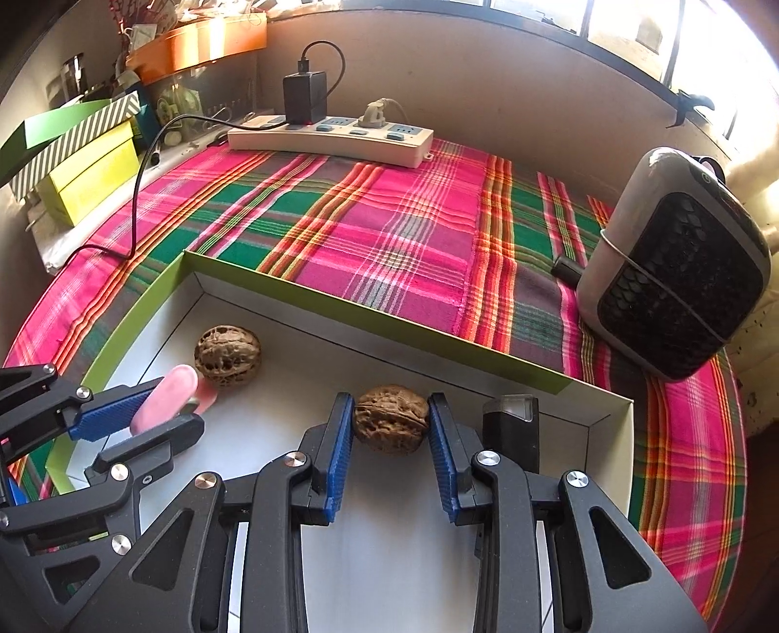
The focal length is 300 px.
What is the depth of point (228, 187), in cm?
24.0
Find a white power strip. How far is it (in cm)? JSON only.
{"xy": [396, 143], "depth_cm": 25.6}
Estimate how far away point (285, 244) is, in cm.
18.9
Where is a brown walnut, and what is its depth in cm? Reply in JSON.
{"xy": [390, 416], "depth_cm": 10.4}
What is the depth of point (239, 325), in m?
0.15
